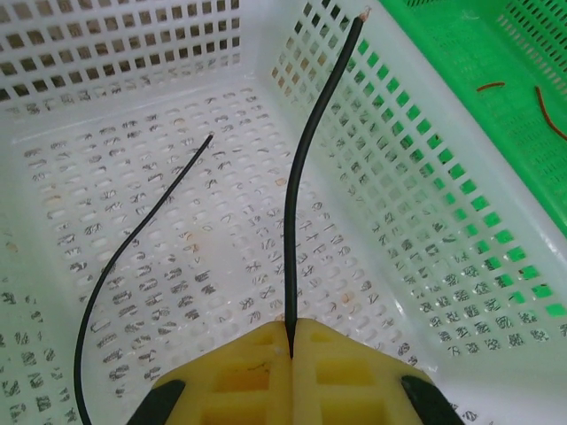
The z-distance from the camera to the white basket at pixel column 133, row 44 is 8.9 inches.
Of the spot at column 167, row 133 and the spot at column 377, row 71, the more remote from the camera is the spot at column 167, row 133.
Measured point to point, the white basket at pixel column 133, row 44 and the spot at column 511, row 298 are 10.9 inches apart.
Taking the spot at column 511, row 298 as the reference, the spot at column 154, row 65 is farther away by 2.4 inches.
